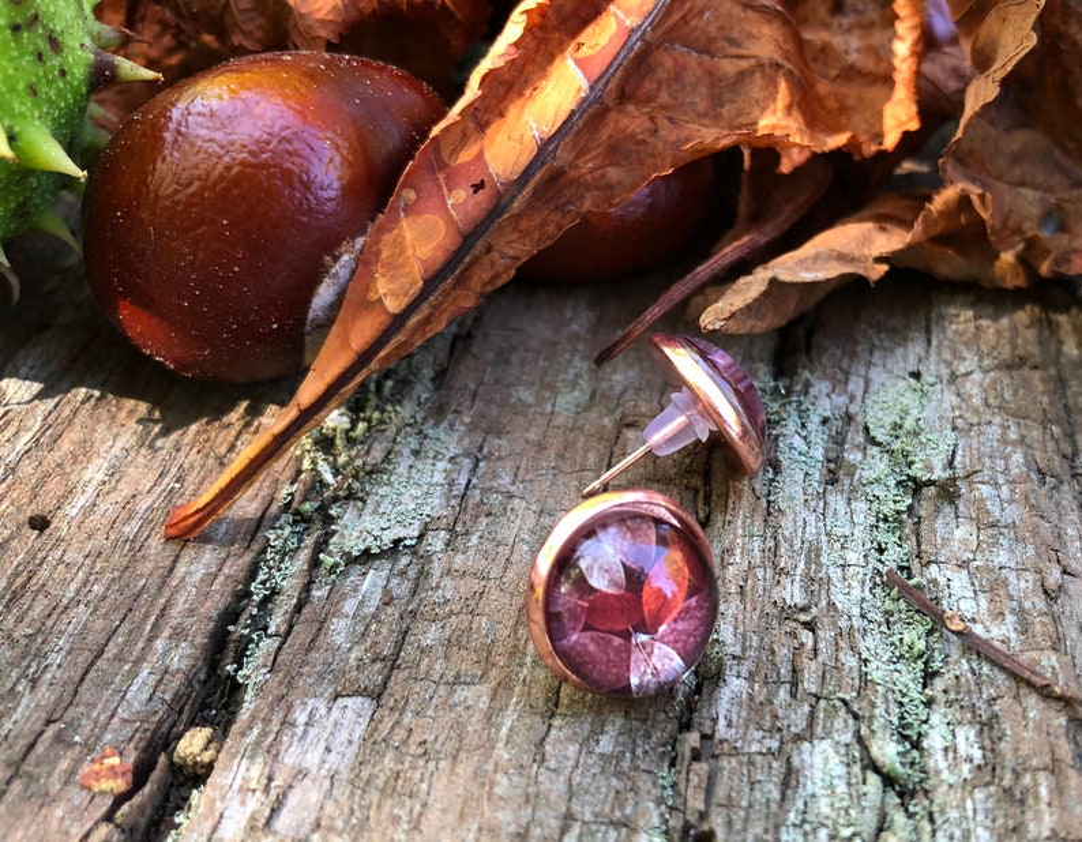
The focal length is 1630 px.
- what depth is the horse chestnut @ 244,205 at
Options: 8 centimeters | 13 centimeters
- 13 centimeters
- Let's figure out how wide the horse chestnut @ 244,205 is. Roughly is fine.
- 3 centimeters
